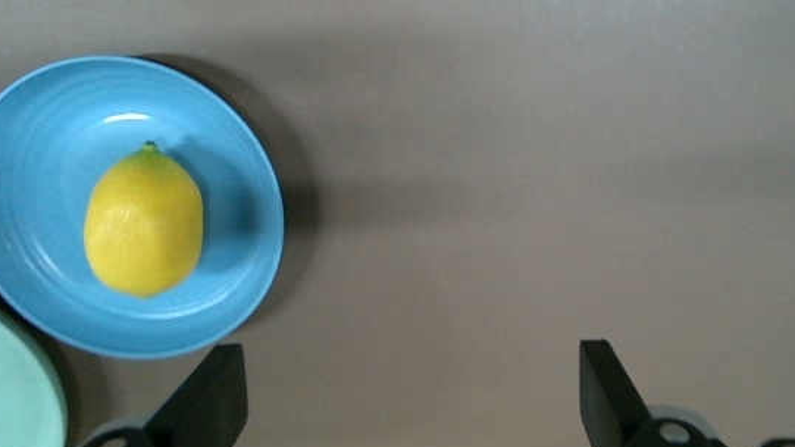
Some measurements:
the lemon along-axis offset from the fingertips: 0.154 m
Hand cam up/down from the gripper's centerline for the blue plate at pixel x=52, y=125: up
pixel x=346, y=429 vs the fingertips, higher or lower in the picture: lower
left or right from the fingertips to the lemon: left
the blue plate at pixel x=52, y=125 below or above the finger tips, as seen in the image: above
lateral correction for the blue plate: left
